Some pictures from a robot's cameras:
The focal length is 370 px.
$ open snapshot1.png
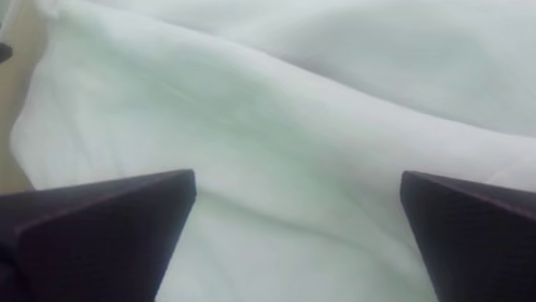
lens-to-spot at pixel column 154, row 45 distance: 0.222 metres
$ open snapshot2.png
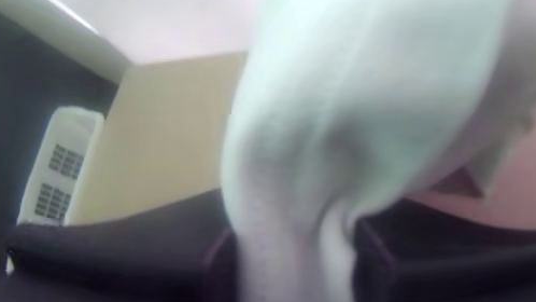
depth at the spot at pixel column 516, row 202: 0.236 metres
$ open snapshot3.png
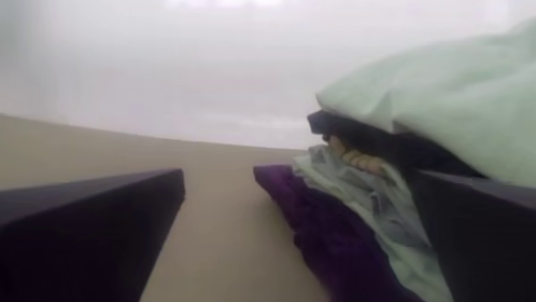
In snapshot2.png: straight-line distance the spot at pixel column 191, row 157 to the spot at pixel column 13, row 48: 1.339 metres
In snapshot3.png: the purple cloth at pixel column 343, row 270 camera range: 0.263 metres
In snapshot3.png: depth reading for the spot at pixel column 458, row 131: 0.170 metres
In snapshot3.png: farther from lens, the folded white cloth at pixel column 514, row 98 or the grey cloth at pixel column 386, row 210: the grey cloth
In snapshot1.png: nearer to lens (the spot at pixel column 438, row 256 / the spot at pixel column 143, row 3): the spot at pixel column 438, row 256
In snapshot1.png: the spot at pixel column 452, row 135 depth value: 0.138 metres
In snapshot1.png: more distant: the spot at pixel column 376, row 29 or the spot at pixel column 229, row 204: the spot at pixel column 229, row 204
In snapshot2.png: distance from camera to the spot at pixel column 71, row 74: 1.494 metres
